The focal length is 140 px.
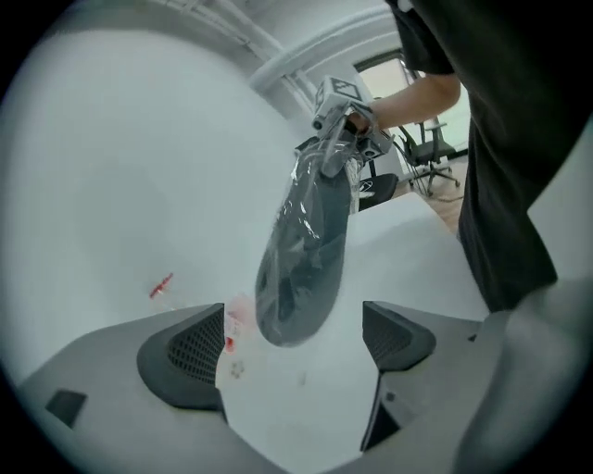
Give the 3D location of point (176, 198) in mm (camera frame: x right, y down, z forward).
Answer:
(-338, -107, 315)

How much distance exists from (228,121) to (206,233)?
0.69m

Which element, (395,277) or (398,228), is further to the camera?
(398,228)

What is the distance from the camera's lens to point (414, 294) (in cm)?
21.6

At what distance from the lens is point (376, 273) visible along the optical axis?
0.30 m

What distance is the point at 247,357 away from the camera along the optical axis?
296 millimetres

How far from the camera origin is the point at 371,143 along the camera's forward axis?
194 mm

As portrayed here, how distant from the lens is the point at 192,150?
1.274ft

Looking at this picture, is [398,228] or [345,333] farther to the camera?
[398,228]

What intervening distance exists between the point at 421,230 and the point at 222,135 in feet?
2.85

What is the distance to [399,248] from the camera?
0.31 metres

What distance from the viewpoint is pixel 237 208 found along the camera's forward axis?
0.51 meters

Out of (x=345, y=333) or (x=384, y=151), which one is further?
(x=345, y=333)

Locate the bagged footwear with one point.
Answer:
[301,249]

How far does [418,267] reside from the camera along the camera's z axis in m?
0.25

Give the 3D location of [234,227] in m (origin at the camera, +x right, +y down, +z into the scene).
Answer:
(-0.219, -0.033, 0.470)

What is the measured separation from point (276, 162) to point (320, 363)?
1076mm

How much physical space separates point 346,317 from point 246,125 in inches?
44.29
